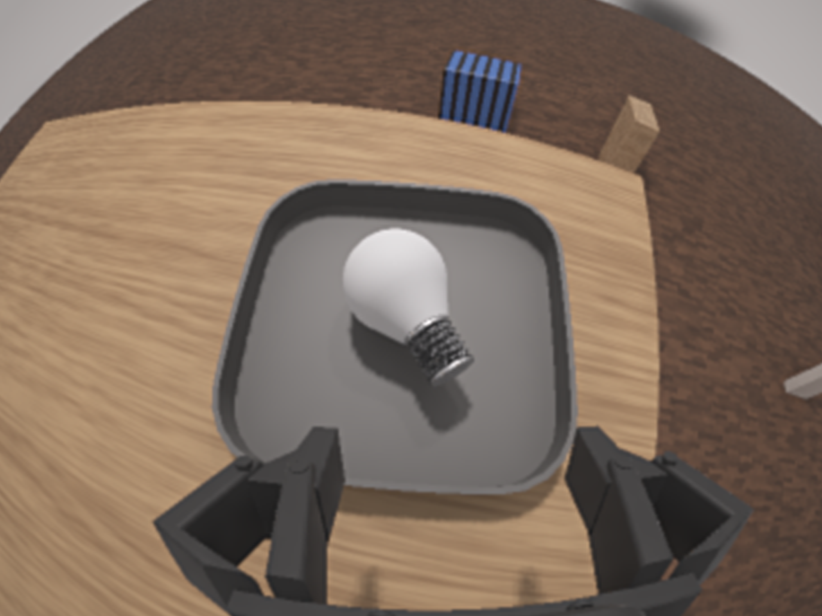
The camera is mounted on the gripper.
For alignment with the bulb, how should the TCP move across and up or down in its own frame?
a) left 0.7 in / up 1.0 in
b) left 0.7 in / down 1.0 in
a)

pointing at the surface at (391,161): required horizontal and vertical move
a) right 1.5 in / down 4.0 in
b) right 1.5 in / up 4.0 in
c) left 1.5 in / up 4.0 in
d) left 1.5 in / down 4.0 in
c)

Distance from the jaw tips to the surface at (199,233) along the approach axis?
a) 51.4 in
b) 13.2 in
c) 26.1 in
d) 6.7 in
d)

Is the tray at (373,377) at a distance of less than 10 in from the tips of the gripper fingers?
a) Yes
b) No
a)

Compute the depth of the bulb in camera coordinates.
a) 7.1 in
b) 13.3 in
a)

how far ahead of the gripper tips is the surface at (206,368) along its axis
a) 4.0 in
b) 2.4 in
a)

